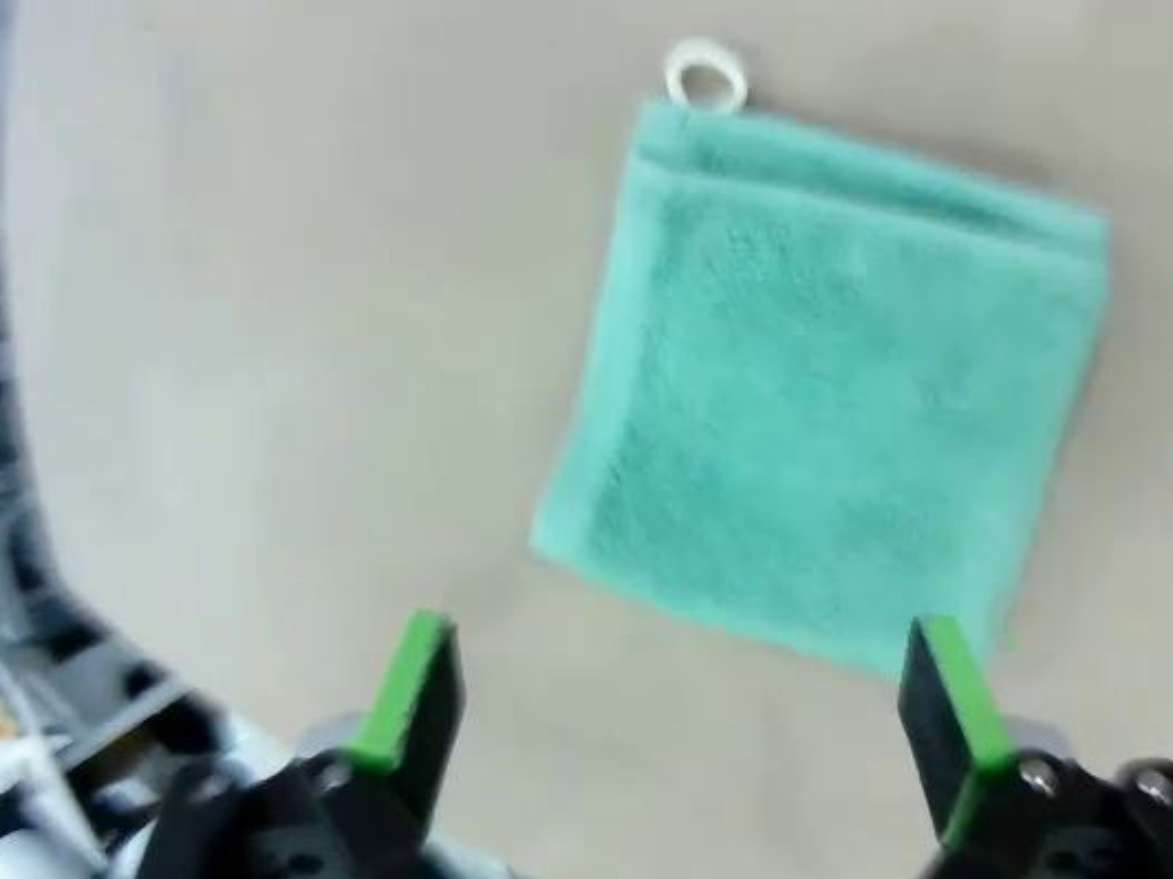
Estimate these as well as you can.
Input: What would you say the width of the green towel is (inches)? Round it.
Output: 6in
Input: Depth estimate for the green towel, please. I need it in inches. Round it.
Output: 10in
